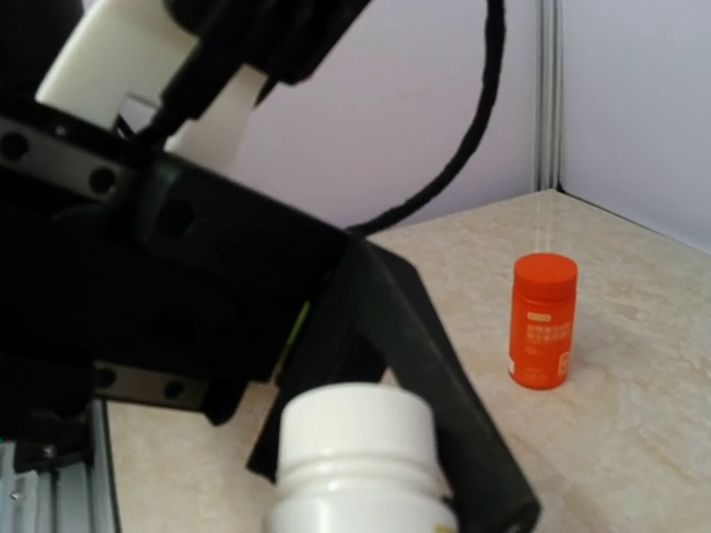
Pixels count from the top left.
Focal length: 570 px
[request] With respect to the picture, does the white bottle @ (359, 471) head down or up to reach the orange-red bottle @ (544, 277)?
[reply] Up.
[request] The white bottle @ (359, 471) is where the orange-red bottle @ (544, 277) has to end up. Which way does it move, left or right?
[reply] Left.
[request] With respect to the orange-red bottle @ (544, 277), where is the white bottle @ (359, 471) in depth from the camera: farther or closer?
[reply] Closer.
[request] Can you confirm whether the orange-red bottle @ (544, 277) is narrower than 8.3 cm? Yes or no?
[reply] Yes.
